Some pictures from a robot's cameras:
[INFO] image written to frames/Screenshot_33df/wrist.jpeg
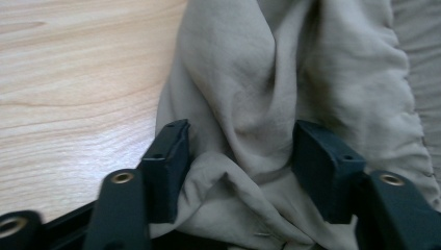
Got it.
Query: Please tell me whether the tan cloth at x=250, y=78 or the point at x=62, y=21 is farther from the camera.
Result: The point at x=62, y=21.
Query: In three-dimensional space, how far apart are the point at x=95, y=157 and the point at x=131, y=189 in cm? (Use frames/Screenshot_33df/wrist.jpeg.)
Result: 6.4 cm.
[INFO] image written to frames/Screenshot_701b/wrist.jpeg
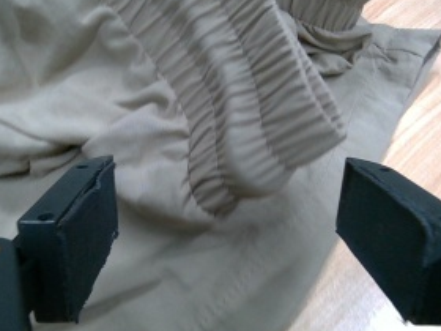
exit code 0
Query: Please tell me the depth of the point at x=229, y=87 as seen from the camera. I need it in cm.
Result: 10.5 cm.
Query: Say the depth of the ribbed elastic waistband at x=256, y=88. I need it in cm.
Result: 10.4 cm.
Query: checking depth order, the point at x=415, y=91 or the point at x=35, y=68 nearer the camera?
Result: The point at x=35, y=68.
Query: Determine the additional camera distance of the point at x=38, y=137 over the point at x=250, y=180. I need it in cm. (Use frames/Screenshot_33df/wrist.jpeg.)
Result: 2.8 cm.
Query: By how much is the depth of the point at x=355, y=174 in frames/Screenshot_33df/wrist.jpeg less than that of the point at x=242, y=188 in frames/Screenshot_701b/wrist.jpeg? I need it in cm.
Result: 3.9 cm.
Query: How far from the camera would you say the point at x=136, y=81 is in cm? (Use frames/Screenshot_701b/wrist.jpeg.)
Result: 12.2 cm.
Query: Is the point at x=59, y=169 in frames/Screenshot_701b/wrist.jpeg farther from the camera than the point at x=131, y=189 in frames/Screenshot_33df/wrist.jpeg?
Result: Yes.
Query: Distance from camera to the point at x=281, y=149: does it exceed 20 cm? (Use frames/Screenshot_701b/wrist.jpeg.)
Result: No.
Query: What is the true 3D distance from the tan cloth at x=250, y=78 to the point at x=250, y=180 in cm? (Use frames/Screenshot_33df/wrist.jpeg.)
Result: 3.9 cm.
